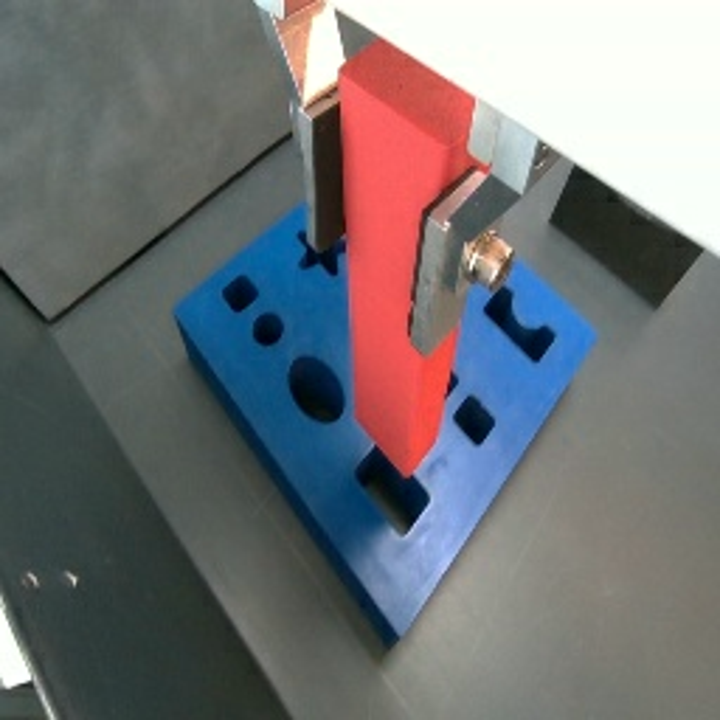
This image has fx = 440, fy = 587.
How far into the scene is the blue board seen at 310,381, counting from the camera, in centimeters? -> Roughly 33.6 cm.
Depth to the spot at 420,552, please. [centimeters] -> The depth is 26.1 cm.
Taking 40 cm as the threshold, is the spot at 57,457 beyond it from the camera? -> no
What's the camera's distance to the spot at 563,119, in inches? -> Approximately 2.8 in.
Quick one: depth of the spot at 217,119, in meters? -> That's 0.430 m.
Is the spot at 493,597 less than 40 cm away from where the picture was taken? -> yes
